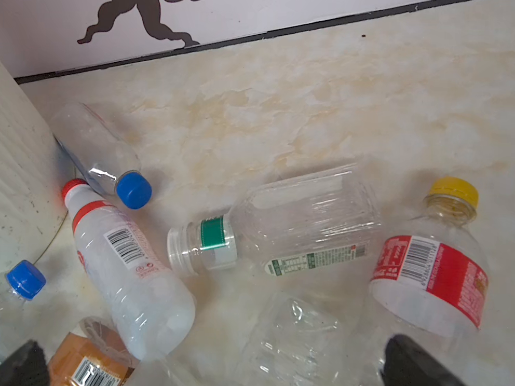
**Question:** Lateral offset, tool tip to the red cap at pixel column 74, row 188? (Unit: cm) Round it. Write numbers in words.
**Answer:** left: fourteen centimetres

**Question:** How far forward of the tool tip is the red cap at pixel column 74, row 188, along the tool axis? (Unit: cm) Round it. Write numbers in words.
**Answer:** twenty-five centimetres

